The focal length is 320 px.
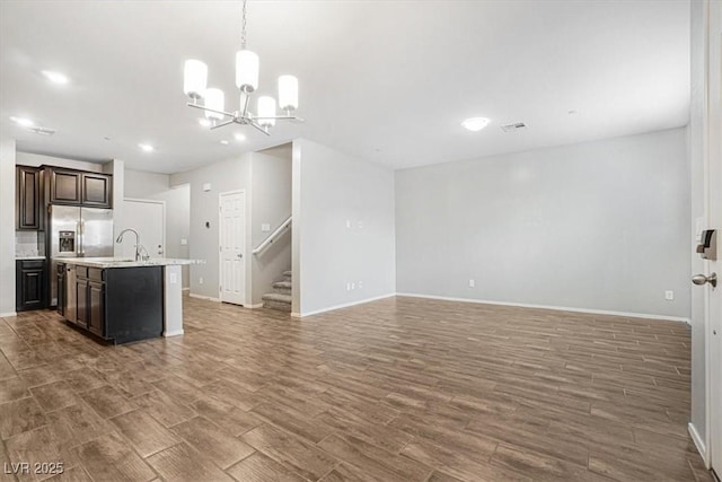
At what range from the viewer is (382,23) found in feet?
7.98

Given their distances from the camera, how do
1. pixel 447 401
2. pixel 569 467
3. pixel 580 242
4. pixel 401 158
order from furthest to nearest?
pixel 401 158, pixel 580 242, pixel 447 401, pixel 569 467

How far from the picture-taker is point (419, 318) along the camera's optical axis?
4941 millimetres

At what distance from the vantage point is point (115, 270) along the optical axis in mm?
3670

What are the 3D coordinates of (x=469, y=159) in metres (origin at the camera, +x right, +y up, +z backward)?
(2.17, 1.62, -6.42)

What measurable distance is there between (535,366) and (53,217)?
7.67 meters

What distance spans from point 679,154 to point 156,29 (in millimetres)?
6570

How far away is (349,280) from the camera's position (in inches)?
238

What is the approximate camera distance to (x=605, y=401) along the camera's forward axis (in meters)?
2.32

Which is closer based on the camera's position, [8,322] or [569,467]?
[569,467]

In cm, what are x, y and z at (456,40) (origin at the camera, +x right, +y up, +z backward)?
(78, 164, -263)

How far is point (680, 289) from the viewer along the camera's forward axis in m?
4.66

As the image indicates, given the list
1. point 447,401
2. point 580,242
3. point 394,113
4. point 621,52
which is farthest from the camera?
point 580,242

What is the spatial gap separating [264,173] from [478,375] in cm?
502

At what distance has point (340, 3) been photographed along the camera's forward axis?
2229mm

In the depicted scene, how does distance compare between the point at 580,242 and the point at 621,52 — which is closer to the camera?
the point at 621,52

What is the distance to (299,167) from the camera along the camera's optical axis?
511cm

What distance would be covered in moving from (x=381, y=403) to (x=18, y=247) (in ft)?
23.8

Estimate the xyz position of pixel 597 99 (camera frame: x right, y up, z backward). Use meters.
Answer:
(2.74, 1.63, -3.73)

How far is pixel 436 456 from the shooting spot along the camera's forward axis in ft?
5.64

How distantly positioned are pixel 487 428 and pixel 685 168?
5.15m

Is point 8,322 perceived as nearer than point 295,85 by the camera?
No

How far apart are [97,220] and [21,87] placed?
3.32 m
